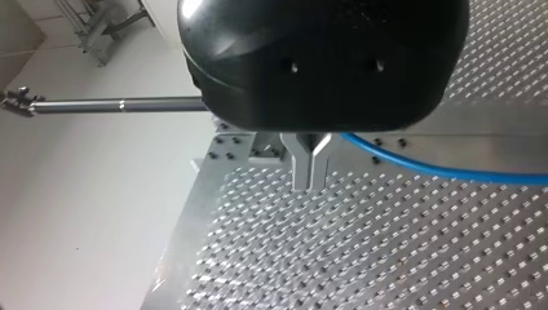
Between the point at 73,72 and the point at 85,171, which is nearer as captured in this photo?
the point at 85,171

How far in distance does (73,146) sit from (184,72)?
2.094 ft

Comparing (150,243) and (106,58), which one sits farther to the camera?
(106,58)

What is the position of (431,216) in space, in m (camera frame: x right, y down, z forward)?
(0.169, 0.055, 0.438)

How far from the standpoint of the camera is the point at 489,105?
0.51 meters

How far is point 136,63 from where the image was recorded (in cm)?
216.0

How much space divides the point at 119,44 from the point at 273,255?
2256 millimetres

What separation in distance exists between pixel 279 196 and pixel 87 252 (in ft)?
3.94

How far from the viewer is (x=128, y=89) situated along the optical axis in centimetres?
202.9

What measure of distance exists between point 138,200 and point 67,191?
38.8cm

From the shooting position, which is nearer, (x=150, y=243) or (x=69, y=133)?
(x=150, y=243)

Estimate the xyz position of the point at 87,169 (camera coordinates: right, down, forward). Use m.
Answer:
(-0.847, 0.011, 1.745)

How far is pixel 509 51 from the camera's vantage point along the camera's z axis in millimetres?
557

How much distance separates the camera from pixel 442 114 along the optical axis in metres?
0.52

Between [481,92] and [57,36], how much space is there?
2.67 m

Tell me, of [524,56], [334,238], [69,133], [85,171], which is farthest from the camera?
[69,133]

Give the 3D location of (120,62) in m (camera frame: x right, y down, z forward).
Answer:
(-0.885, -0.588, 2.213)

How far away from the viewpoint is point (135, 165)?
65.93 inches

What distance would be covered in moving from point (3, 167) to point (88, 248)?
0.88m

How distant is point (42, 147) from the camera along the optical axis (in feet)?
6.39

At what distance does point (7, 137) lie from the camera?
2.09m

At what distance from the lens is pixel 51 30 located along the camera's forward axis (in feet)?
8.05

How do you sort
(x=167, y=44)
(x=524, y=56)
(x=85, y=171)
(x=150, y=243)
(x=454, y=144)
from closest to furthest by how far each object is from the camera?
(x=454, y=144) < (x=524, y=56) < (x=150, y=243) < (x=85, y=171) < (x=167, y=44)
